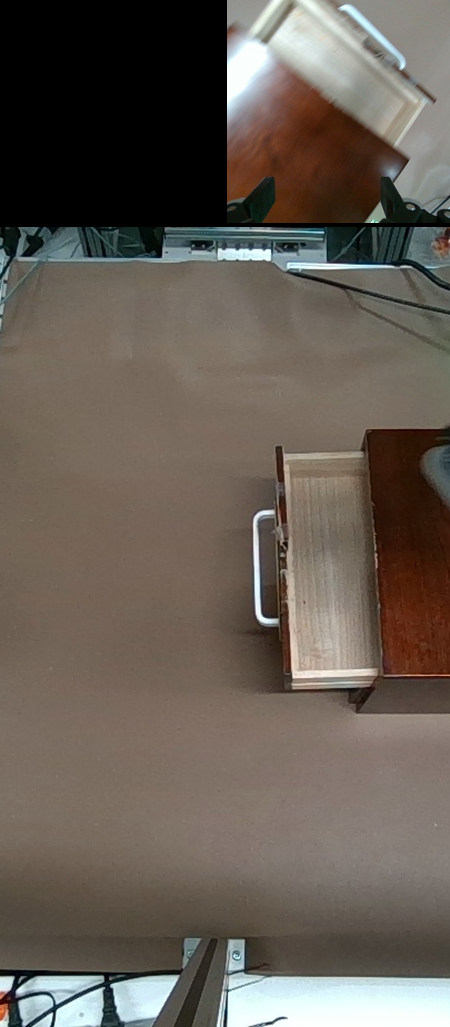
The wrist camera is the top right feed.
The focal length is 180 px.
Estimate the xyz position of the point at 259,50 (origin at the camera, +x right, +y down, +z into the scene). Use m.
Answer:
(-0.102, -0.079, 0.233)

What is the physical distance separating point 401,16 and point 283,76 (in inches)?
16.25

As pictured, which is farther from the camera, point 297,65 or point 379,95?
point 379,95

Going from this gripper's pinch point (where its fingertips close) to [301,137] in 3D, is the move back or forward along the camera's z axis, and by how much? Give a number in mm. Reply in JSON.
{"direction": "forward", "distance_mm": 101}

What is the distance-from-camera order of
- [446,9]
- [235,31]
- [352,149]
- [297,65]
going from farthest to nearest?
[446,9]
[297,65]
[352,149]
[235,31]

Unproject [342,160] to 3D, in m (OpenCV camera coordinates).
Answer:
(0.007, 0.079, 0.289)

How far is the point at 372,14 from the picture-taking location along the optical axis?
0.47m

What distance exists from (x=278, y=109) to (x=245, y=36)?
0.10 meters

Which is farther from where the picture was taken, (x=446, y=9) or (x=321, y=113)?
(x=446, y=9)

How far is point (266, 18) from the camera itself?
0.26m

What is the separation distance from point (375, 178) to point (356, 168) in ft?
0.14

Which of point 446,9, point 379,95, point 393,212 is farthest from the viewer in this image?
point 446,9

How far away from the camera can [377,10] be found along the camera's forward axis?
0.47 meters

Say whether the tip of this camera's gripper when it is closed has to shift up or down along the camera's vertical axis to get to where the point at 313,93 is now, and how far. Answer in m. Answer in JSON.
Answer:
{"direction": "up", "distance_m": 0.090}

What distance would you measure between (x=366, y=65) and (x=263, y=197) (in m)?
0.29

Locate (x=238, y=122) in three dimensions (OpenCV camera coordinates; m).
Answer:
(-0.133, 0.015, 0.239)

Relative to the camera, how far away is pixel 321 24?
1.037ft

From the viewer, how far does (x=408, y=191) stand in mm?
595

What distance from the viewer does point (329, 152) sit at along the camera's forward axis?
28.0 cm

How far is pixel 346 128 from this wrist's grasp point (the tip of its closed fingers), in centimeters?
12.6

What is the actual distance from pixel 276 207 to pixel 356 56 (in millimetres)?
289

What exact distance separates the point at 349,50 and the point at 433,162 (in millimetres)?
497

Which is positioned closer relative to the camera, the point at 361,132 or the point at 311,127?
the point at 311,127

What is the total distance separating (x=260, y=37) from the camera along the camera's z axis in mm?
273

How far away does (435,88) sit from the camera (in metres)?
0.56

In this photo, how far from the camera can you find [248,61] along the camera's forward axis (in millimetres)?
231

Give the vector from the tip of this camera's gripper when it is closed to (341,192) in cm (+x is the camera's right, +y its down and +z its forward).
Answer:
(1.6, 7.0, 13.3)
